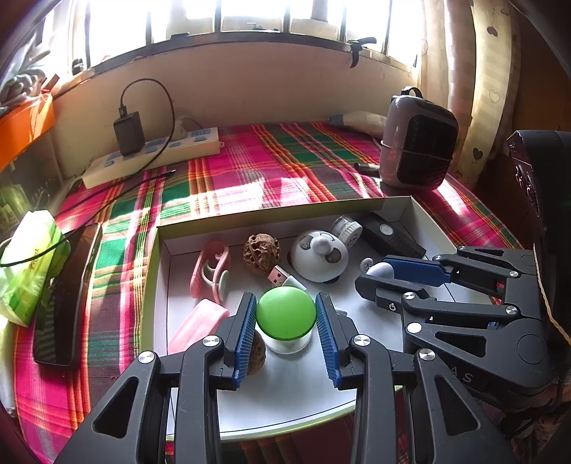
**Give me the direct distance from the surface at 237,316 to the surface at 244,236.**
The distance separating the surface at 237,316 and the surface at 244,236 is roughly 3.5 inches.

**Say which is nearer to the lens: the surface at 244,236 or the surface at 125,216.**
Of the surface at 244,236 and the surface at 125,216, the camera is closer to the surface at 244,236.

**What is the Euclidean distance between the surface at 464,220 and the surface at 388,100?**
The direct distance between the surface at 464,220 and the surface at 388,100 works out to 16.3 inches.

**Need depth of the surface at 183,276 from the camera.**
The surface at 183,276 appears at a camera distance of 6.2 inches.

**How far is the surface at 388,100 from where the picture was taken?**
The distance between the lens and the surface at 388,100 is 18.0 inches.

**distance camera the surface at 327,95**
In camera coordinates, the surface at 327,95 has a depth of 16.4 inches.

